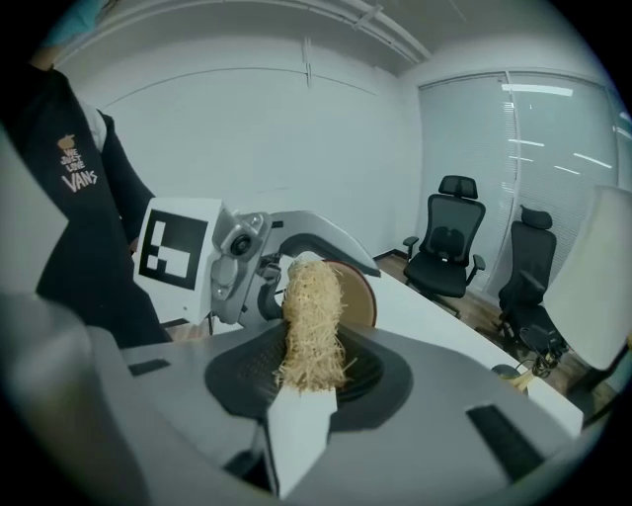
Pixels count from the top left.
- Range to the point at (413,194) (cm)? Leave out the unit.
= 169
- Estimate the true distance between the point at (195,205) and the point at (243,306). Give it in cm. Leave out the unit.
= 9
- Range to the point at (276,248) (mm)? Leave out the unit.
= 126
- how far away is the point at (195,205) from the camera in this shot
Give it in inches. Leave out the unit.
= 3
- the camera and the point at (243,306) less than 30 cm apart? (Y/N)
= Y
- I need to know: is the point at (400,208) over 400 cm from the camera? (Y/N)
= N
